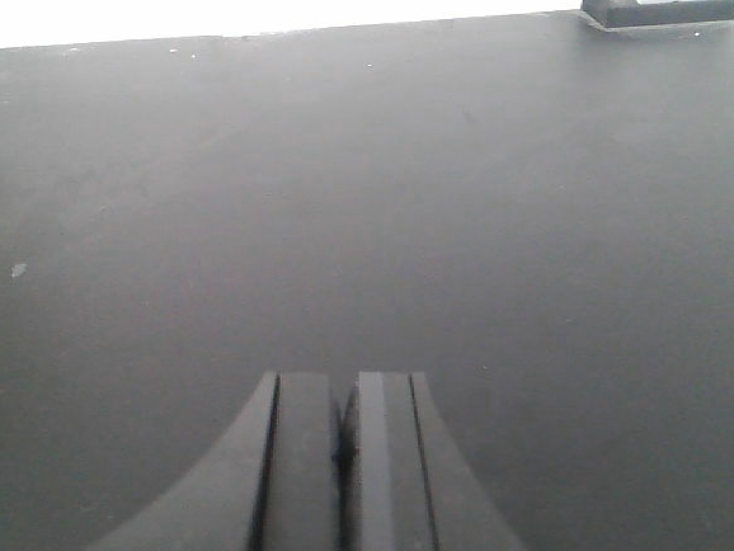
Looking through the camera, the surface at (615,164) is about 45.7 centimeters away.
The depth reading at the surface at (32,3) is 80.1 centimeters.
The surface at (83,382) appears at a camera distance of 30.4 centimeters.
